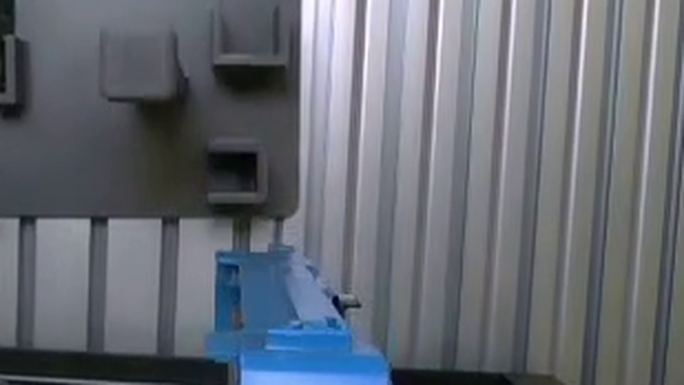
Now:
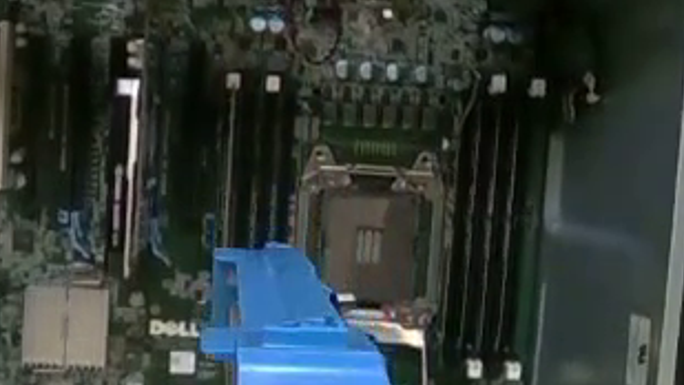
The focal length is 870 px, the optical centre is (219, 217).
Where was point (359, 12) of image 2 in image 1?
out of view
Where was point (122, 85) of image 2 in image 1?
out of view
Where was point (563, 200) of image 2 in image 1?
out of view
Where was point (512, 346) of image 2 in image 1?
out of view
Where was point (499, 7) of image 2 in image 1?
out of view
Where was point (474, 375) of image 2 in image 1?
out of view
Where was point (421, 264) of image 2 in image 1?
out of view
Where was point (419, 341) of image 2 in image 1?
out of view
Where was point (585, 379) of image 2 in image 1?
out of view
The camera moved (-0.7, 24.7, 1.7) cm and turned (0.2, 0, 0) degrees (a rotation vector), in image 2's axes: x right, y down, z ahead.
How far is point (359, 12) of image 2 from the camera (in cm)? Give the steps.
Same point in image 1: out of view, so can't triangulate
Estimated depth: about 45.0 cm
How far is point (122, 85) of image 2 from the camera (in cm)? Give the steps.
Same point in image 1: out of view, so can't triangulate
Estimated depth: about 38.9 cm
